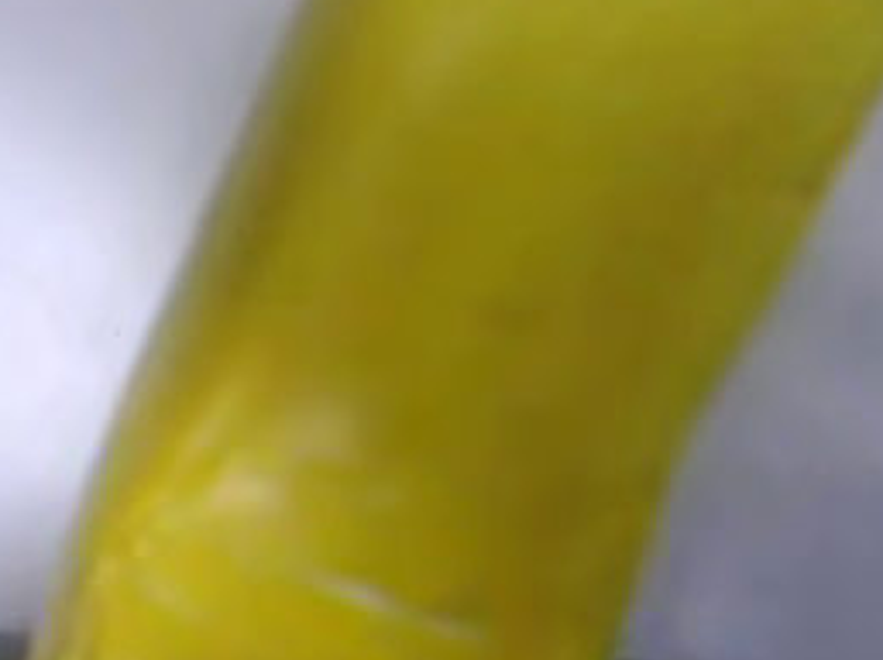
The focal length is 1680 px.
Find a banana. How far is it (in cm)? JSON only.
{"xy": [506, 256], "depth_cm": 10.2}
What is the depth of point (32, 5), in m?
0.123
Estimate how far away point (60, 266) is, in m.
0.125
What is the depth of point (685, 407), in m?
0.112
